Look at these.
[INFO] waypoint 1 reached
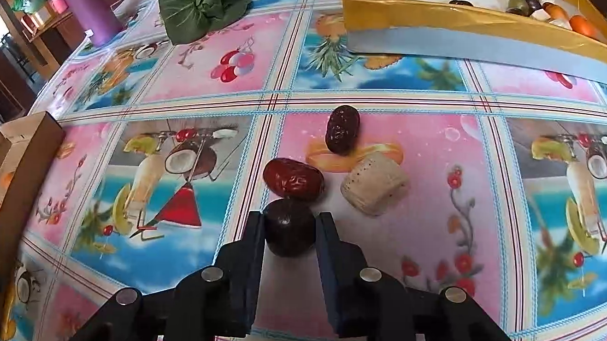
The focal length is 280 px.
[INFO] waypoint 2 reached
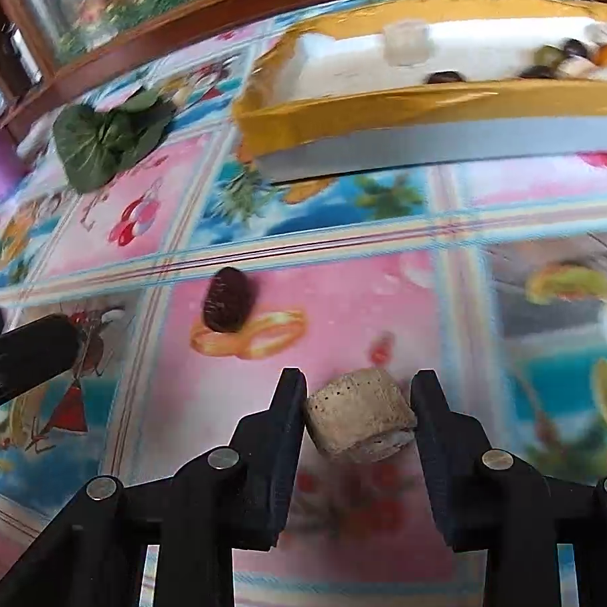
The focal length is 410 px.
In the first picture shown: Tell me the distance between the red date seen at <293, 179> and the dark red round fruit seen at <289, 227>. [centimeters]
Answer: 2.5
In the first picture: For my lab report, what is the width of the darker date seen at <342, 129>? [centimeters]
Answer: 1.9
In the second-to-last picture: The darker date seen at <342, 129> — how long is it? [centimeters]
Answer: 2.8
